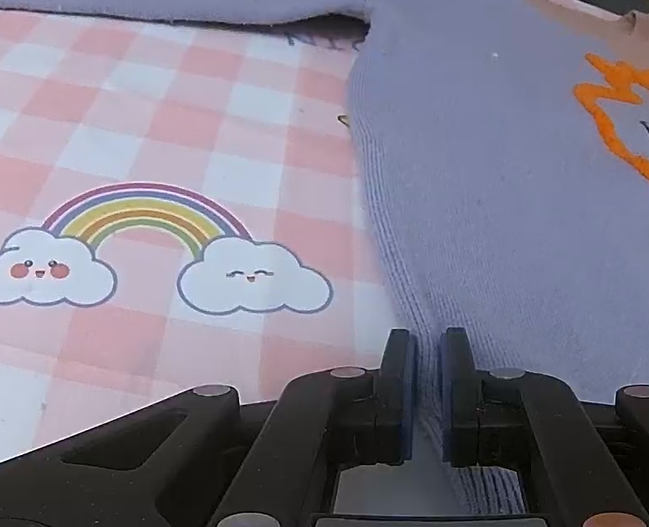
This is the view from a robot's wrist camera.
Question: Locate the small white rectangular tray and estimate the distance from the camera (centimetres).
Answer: No small white rectangular tray in view, so I can't say.

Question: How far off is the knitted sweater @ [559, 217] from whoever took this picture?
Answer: It's roughly 22.2 centimeters from the lens.

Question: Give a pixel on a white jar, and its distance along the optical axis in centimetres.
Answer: I can't tell, because I don't see any white jar.

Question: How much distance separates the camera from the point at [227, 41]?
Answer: Its depth is about 28.4 centimeters.

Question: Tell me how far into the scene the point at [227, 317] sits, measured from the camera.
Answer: That's 17.2 centimeters.

